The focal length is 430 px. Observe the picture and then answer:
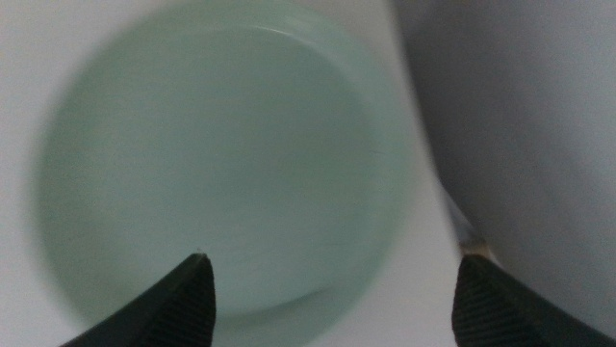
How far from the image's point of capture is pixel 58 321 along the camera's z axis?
22.2 cm

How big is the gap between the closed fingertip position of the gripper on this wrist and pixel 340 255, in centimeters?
10.7

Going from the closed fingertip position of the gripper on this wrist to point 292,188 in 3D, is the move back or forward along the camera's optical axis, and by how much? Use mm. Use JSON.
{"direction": "forward", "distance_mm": 107}

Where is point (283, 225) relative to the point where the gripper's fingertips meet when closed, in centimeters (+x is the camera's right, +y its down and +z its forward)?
(-1.9, -0.4, 10.6)

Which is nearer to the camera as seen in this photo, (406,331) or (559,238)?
(406,331)

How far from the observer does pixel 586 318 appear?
47.8 centimetres

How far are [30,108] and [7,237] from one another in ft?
0.219

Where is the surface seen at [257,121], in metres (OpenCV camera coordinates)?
(-0.027, -0.026, 0.227)

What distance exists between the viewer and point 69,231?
22.2 centimetres

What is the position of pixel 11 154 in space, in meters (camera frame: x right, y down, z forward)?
(-0.152, -0.009, 0.223)

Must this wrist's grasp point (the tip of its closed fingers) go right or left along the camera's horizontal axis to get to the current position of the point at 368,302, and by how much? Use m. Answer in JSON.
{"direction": "right", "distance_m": 0.024}

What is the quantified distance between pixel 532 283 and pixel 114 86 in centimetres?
55.1

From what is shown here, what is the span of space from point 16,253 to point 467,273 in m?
0.219

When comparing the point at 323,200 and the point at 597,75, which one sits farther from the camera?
the point at 597,75

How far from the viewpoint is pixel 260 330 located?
0.219 m

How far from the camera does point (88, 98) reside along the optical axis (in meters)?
0.225

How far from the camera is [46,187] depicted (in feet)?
0.730

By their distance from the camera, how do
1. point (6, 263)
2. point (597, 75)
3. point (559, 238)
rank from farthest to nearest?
point (559, 238) → point (597, 75) → point (6, 263)

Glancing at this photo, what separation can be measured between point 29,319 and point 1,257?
0.113 feet

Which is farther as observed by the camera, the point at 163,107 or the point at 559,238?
the point at 559,238

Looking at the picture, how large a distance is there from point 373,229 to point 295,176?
1.93 inches

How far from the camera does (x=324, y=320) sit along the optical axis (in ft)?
0.730

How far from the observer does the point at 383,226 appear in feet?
0.744

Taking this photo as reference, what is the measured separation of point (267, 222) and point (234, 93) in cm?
6.9

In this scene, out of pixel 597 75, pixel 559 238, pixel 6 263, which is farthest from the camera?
pixel 559 238

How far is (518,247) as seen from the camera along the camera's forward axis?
1.820ft

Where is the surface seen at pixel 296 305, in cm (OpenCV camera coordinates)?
(-0.6, 6.7, 22.2)
